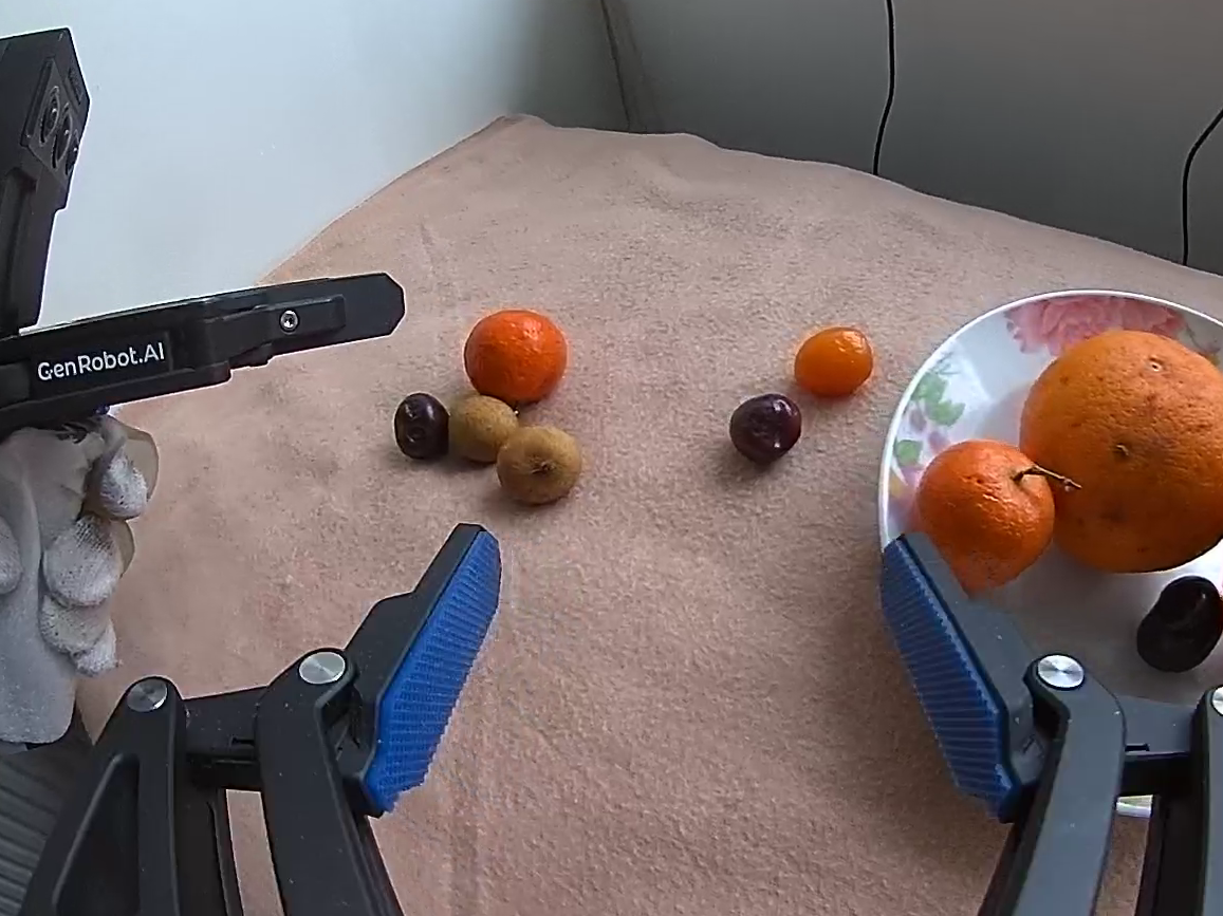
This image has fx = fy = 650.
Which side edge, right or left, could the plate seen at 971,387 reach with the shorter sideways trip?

right

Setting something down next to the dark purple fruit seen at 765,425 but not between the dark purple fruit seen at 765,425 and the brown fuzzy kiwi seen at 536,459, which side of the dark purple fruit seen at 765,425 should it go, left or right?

right

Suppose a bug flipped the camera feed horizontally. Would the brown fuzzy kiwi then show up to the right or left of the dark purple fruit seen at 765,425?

right

